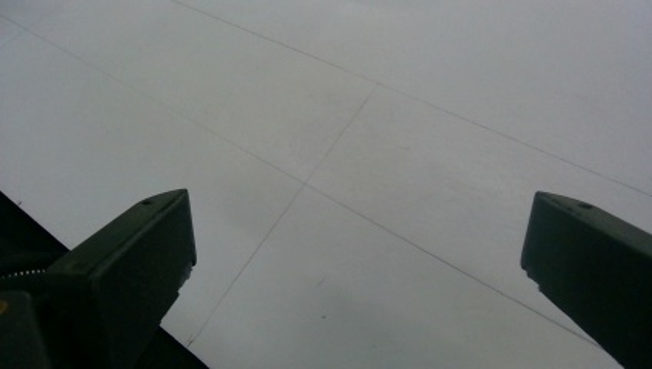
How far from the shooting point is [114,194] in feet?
0.708

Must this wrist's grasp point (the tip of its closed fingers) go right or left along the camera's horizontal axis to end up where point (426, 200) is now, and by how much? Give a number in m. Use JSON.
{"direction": "right", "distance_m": 0.051}

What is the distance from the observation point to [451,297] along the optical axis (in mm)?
173

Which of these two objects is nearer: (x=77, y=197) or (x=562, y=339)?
(x=562, y=339)

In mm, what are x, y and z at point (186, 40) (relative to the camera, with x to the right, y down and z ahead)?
(-115, -119, 275)

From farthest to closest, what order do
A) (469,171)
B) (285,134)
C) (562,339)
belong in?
(285,134)
(469,171)
(562,339)

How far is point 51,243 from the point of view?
20.4cm

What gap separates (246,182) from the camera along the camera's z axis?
21.2cm

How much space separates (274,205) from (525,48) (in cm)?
21.2

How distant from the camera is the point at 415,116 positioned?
0.224 metres

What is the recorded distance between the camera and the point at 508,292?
17.1cm

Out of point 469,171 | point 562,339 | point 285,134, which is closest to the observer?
point 562,339

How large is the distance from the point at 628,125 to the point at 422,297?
172 mm

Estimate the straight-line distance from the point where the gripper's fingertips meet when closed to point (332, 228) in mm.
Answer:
85

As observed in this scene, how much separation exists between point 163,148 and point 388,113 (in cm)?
15.5

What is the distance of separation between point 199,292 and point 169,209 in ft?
0.401

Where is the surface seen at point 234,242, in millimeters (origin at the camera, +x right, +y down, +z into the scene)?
(-53, 34, 195)

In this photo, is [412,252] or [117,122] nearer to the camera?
[412,252]

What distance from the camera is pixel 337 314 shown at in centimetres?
17.4

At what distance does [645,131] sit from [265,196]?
238 mm

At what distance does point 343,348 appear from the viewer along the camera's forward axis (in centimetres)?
16.7

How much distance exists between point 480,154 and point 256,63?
0.573 feet

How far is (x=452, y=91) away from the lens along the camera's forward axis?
23.0 centimetres

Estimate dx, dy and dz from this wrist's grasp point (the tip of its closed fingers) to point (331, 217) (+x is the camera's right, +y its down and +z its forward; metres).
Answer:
(-0.005, 0.013, 0.085)

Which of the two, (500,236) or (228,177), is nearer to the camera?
(500,236)

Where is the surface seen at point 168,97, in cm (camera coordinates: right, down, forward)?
(-11.7, -6.5, 24.9)

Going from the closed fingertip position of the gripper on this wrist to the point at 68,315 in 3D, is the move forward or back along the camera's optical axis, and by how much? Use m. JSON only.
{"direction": "back", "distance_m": 0.058}
